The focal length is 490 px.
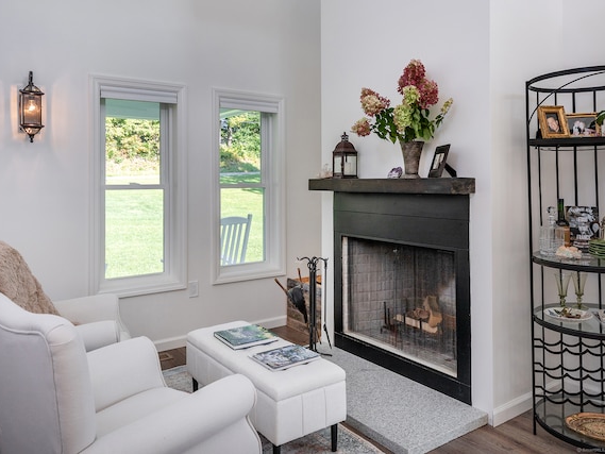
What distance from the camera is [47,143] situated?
10.7 feet

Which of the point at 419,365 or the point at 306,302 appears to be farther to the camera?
the point at 306,302

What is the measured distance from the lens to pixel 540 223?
2771 millimetres

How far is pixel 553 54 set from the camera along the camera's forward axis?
112 inches

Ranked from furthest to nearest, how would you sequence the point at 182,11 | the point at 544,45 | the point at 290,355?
the point at 182,11
the point at 544,45
the point at 290,355

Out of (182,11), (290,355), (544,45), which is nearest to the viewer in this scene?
(290,355)

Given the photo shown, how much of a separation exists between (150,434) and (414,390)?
71.2 inches

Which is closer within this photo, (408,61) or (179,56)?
(408,61)

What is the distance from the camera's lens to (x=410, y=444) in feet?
7.50

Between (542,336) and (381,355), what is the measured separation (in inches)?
37.8

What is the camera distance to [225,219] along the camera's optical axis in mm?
4255

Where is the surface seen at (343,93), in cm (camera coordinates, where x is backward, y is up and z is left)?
(-344, 93, -29)

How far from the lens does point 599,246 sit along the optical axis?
2333mm

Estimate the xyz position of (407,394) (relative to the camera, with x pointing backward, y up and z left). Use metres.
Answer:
(-2.78, -0.94, -0.59)

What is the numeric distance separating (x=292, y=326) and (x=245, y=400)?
265cm

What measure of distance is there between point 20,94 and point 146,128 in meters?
0.93

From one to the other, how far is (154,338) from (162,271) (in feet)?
1.73

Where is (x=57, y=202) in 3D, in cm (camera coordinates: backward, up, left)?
(-331, 17, 166)

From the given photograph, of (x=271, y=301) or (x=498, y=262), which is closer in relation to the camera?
(x=498, y=262)

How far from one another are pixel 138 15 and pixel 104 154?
3.43 ft

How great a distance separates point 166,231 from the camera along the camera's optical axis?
390 cm

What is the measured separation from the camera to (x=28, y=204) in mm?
3204

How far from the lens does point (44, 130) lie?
10.6 ft
